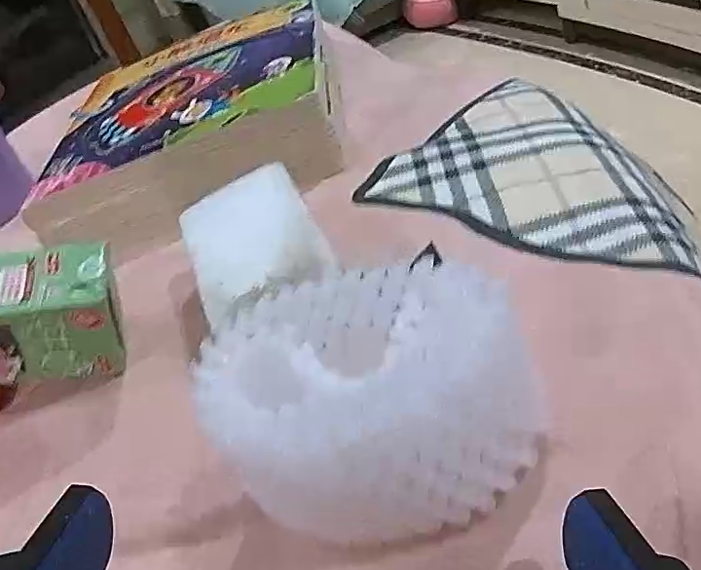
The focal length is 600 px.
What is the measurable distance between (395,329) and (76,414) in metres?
0.159

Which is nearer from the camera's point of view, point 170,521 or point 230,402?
point 230,402

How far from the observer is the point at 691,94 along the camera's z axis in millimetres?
1100

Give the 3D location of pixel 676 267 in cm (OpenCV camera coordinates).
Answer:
(10.7, -0.7, 17.6)

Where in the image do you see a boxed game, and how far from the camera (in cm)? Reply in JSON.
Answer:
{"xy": [195, 134], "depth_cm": 27.9}

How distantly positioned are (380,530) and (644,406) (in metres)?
0.077

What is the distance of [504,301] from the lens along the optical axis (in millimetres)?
128

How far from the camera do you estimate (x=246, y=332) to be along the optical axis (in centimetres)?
14.0

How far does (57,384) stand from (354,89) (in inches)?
9.92

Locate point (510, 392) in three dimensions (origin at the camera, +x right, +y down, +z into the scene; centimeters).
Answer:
(3.5, 2.3, 12.8)

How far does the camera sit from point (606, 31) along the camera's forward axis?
4.316 ft

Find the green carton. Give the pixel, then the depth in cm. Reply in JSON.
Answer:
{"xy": [29, 320], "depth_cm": 20.3}

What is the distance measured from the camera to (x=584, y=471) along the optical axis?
139mm

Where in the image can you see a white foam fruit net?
[370, 407]

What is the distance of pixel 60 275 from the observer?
0.690ft

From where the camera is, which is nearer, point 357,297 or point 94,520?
point 94,520

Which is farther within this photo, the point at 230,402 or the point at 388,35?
the point at 388,35

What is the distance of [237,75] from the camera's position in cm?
31.7

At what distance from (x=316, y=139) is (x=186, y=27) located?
93.03 inches

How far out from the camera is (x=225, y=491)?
0.173 m
